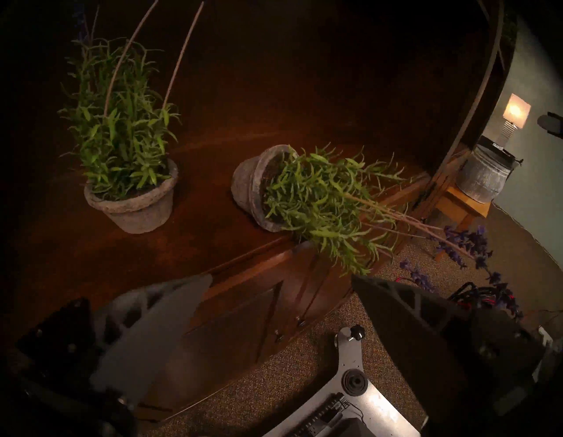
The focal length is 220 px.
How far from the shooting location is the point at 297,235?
28.0cm

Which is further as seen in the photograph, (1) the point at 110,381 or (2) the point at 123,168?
(2) the point at 123,168

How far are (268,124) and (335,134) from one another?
7.89 inches

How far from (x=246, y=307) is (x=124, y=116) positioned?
0.846ft

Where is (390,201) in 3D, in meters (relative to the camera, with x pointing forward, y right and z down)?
(0.391, 0.207, -0.031)

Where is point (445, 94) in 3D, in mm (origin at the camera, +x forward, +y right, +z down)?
(418, 382, -283)

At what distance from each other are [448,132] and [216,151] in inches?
20.69

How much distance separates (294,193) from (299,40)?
0.39 meters

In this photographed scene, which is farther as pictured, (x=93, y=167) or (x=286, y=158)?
(x=286, y=158)

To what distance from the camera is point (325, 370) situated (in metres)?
0.80

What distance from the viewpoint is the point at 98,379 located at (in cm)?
4.0

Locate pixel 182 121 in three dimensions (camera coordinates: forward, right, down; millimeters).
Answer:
(369, -178, -174)

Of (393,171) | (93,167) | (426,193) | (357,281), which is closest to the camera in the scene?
(357,281)

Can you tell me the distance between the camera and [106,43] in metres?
0.22

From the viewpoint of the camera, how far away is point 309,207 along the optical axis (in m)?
0.20

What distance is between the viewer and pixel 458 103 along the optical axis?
40.3 centimetres

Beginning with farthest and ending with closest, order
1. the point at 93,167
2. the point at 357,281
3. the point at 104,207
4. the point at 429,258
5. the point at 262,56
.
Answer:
the point at 429,258 → the point at 262,56 → the point at 104,207 → the point at 93,167 → the point at 357,281

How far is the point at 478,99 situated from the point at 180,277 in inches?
25.83

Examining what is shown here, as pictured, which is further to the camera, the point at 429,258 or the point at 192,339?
the point at 429,258

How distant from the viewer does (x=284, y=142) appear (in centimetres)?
47.7

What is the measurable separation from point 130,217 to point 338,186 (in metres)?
0.20

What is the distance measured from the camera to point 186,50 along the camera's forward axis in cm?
29.8

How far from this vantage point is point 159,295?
77 mm
